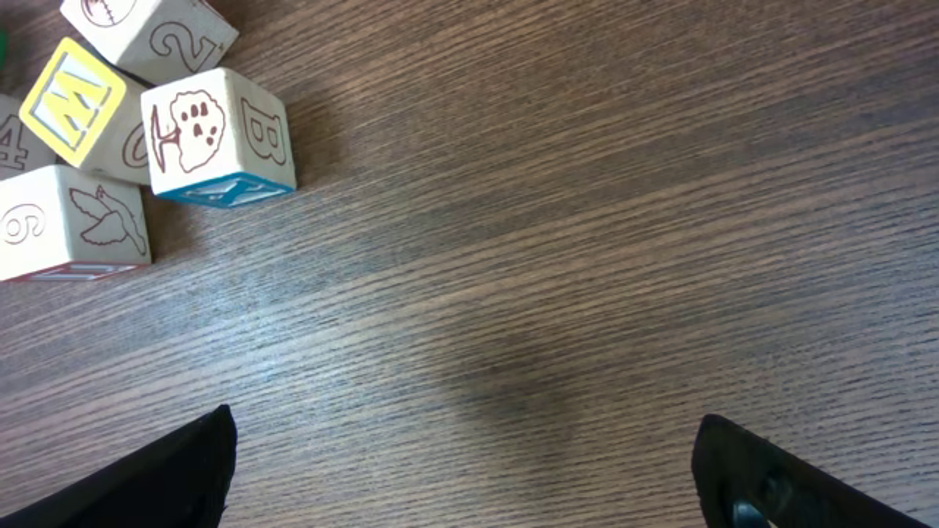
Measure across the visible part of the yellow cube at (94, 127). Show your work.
Actual size ≈ 3.1 cm
Edge pixels: (71, 163), (128, 77)
Size in pixels = sqrt((128 - 71)^2 + (163 - 77)^2) = 103 px
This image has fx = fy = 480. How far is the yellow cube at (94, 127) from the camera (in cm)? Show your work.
Distance = focal length * actual size / size in pixels = 480 * 3.1 / 103 = 14.4 cm
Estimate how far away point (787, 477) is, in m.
0.07
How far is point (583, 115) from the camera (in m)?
0.14
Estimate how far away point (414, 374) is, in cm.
14.8
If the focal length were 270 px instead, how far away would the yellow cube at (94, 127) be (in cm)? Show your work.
Distance = focal length * actual size / size in pixels = 270 * 3.1 / 103 = 8.1 cm
